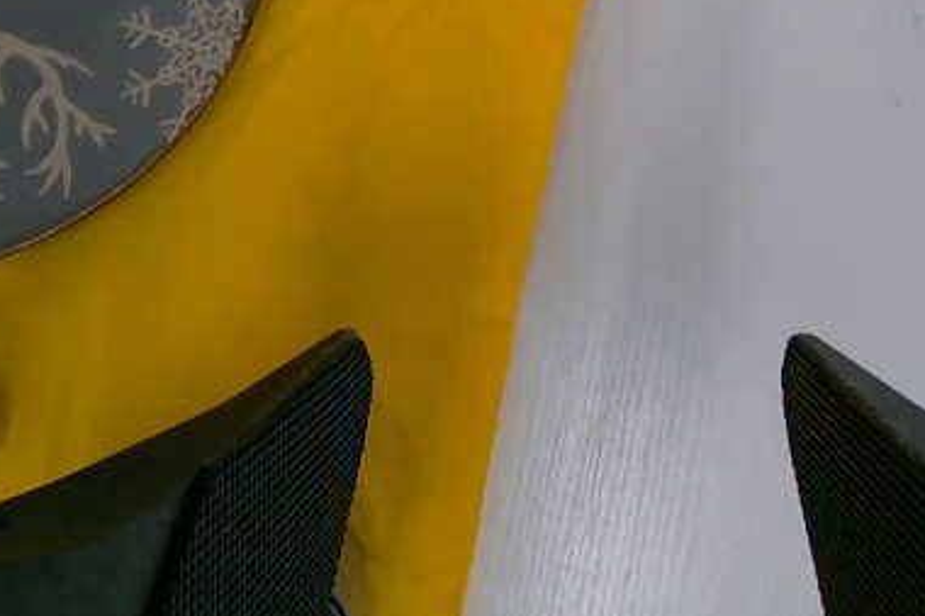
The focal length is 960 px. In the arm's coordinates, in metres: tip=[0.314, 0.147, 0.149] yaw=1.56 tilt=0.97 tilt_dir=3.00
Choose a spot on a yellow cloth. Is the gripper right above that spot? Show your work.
Yellow cloth: pixel (354, 188)
Going straight down, the gripper lands at: (495, 340)
Error right in the image ≈ -0.040 m
Error up in the image ≈ 0.043 m
Image right, in the arm's axes = (cos(yaw), sin(yaw)) = (cos(1.56), sin(1.56)) = (0.011, 1.000)
Image up, in the arm's axes = (-sin(yaw), cos(yaw)) = (-1.000, 0.011)
Move = error right × image right + error up × image up = -0.040 × (0.011, 1.000) + 0.043 × (-1.000, 0.011) = (-0.043, -0.040) m
Goal = tip + move = (0.314, 0.147) + (-0.043, -0.040) = (0.271, 0.107) m
Distance to move = √((-0.043)² + (-0.040)²) = 0.059 m
Lined up (within 0.02 m)? 0.059 ≥ 0.02, so no
